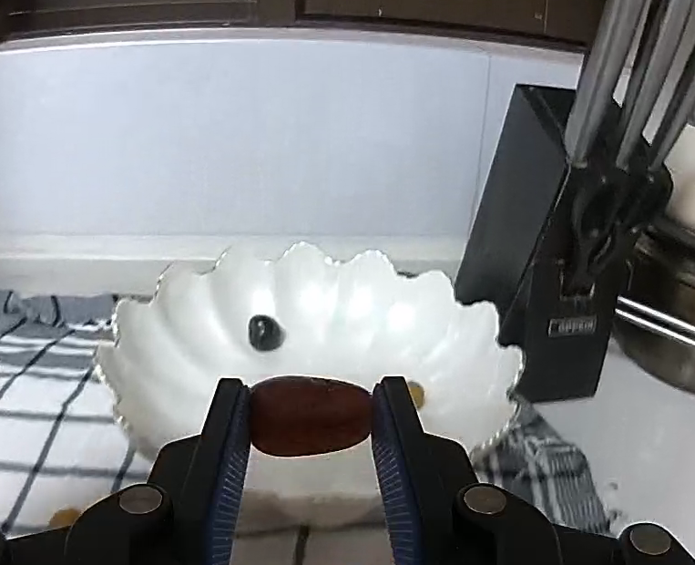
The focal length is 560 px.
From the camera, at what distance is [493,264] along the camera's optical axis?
1.461 feet

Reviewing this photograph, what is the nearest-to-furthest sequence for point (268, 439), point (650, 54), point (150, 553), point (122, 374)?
point (150, 553), point (268, 439), point (650, 54), point (122, 374)

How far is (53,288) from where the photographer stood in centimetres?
51.2

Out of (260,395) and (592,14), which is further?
(592,14)

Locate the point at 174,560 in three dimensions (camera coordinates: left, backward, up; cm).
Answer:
(2.4, -7.1, -4.0)

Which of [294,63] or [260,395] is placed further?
[294,63]

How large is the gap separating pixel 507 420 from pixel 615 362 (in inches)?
9.38

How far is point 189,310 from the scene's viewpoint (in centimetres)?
44.4

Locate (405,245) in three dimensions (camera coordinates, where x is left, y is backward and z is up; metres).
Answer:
(-0.059, -0.561, 0.037)

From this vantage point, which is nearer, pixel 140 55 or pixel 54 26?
pixel 140 55

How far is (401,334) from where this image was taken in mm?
461

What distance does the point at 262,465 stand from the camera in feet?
1.136

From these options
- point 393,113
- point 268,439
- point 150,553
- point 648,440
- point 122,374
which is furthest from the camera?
point 393,113

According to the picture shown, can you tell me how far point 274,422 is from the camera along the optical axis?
12.2 centimetres

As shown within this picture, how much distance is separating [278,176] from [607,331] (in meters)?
0.321

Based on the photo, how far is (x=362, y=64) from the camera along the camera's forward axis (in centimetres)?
47.4

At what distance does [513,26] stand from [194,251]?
40.5 centimetres

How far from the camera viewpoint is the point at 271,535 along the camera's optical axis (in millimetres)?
305

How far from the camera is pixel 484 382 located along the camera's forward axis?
14.97 inches

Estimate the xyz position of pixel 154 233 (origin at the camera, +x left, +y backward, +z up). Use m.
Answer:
(0.188, -0.526, 0.046)

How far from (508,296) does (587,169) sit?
0.403ft

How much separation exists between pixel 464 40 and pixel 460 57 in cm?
4.3

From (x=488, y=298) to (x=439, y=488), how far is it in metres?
0.379
